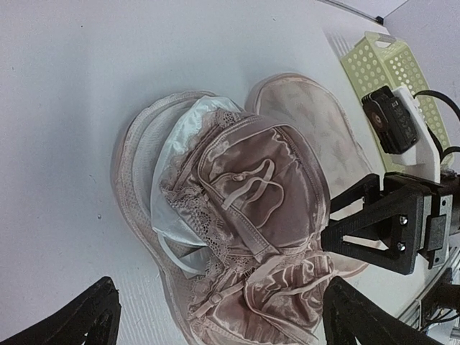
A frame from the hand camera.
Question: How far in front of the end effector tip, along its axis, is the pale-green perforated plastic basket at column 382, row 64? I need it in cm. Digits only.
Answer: 31.0

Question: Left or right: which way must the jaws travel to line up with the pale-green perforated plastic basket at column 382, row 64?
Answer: right

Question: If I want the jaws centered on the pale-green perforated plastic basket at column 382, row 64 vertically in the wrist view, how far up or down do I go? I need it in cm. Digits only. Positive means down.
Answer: -10.5

